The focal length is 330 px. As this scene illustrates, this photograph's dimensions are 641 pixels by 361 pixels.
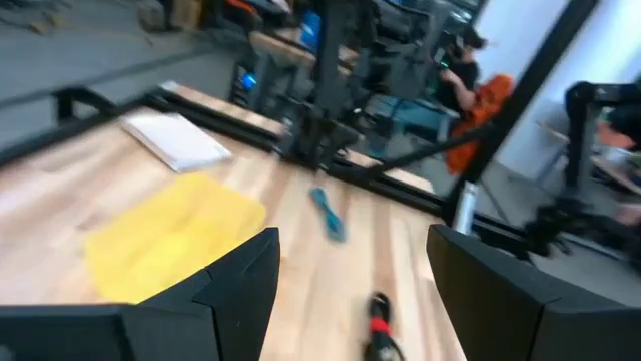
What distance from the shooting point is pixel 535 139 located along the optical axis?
12.215ft

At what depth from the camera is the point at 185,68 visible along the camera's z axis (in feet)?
11.306

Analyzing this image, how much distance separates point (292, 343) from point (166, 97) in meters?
0.632

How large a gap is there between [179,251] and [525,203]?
3956mm

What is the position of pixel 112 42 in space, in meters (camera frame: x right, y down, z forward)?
(-2.181, -1.455, 3.314)

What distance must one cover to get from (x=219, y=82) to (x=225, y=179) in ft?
10.435

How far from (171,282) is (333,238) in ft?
0.881

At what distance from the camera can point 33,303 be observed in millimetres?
315

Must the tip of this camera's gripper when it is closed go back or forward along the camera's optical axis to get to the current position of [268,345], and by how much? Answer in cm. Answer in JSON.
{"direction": "forward", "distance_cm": 25.6}

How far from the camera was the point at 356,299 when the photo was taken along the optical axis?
1.534 feet

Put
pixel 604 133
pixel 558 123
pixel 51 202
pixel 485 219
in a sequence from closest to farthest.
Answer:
pixel 51 202 → pixel 485 219 → pixel 604 133 → pixel 558 123

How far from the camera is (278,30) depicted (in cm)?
227.4

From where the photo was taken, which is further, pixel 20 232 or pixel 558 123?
pixel 558 123

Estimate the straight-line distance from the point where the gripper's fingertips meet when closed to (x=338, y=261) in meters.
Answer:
0.426

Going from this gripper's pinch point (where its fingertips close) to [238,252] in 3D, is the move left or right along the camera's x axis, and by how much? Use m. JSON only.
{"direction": "left", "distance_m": 0.032}

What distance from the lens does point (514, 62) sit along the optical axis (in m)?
3.446

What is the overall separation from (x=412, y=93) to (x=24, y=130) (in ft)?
7.255

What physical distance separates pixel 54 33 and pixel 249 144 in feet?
11.546

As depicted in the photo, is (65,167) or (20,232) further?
(65,167)

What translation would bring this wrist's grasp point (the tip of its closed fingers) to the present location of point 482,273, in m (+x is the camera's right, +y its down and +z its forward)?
(0.027, 0.002, -0.034)

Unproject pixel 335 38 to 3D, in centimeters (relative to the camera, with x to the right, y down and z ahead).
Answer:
(2.2, -28.2, 63.0)

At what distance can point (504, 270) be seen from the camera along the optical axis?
72 mm

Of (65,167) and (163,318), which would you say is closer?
(163,318)

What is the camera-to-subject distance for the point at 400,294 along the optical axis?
50.8 cm

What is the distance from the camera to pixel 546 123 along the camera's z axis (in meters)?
3.652

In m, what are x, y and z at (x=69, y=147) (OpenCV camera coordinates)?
(-0.409, -0.057, 0.517)

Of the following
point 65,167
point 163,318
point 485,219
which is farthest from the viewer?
point 485,219
